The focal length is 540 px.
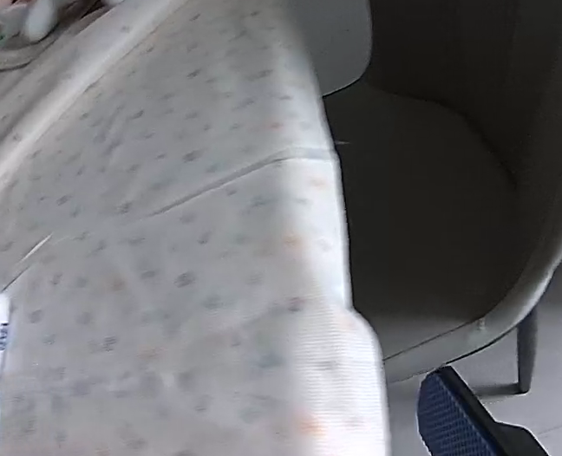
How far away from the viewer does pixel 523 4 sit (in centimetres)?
45.3

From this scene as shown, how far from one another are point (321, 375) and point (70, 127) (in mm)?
274

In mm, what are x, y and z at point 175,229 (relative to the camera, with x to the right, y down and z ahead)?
(-54, 1, 270)

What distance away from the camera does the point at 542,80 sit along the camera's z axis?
424mm

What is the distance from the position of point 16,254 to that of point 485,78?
0.523m

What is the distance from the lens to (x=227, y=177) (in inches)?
11.15

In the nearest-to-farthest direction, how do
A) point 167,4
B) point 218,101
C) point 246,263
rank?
point 246,263, point 218,101, point 167,4

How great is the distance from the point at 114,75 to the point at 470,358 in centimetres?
77.5

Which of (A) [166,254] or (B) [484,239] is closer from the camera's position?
(A) [166,254]

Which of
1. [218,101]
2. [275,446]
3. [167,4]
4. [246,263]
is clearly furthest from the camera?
[167,4]

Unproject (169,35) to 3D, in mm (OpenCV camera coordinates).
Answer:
(-88, -156, 407)

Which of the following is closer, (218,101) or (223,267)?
(223,267)

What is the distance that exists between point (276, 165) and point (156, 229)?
0.234 feet

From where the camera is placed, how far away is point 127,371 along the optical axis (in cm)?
22.4

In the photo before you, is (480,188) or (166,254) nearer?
(166,254)

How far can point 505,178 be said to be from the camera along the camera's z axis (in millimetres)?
581

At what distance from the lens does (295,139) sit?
0.293m

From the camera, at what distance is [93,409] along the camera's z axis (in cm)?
21.6

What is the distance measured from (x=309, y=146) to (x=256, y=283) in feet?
0.307

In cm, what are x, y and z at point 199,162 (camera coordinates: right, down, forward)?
(-4.5, -3.7, 29.7)

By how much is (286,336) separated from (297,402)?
2.9 cm

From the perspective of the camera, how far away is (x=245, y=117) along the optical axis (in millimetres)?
312

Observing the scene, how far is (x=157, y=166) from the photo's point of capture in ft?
1.004
